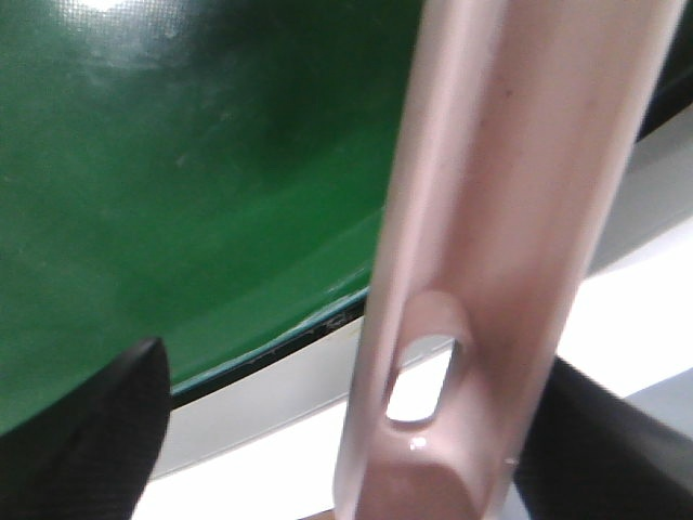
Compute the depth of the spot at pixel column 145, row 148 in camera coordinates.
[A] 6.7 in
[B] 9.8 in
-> [A]
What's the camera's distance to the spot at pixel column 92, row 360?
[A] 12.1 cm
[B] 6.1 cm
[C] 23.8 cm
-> [C]
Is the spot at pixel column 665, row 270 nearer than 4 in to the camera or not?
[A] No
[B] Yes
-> [A]
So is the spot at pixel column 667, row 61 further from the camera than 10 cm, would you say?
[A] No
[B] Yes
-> [B]
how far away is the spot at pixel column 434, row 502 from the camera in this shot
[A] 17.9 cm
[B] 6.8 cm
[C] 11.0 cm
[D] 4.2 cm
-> [C]
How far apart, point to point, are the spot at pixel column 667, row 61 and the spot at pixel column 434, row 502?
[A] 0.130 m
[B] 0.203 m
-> [A]
